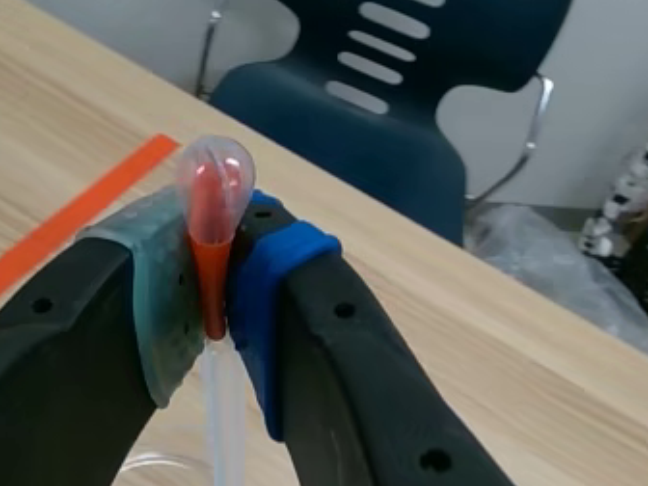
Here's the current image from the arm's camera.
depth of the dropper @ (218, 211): 4.3 inches
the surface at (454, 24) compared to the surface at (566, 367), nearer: The surface at (566, 367)
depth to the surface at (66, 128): 21.0 inches
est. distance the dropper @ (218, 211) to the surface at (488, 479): 2.3 inches
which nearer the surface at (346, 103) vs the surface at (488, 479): The surface at (488, 479)
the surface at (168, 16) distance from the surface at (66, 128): 31.2 inches
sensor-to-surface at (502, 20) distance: 42.5 inches
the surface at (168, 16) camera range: 49.6 inches
